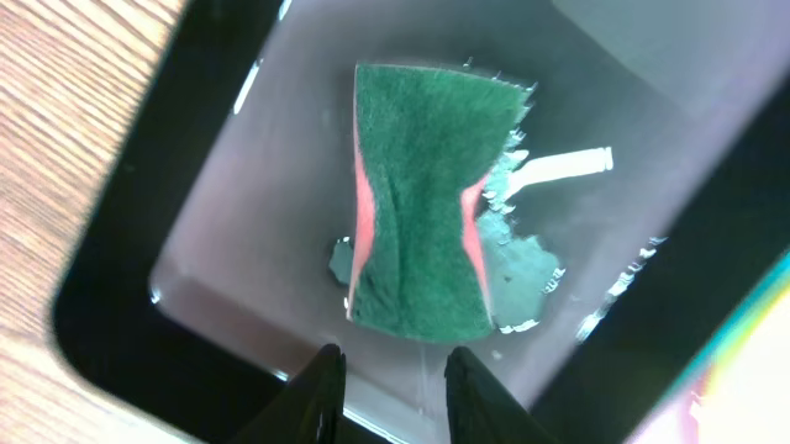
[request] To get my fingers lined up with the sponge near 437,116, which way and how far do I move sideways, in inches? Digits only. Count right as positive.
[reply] 0.5
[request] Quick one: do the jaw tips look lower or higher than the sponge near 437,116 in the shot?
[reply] lower
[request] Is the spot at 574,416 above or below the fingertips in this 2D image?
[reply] below
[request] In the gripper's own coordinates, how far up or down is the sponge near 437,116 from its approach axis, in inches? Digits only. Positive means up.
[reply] 1.9
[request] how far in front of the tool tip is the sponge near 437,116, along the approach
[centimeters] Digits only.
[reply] 5.6
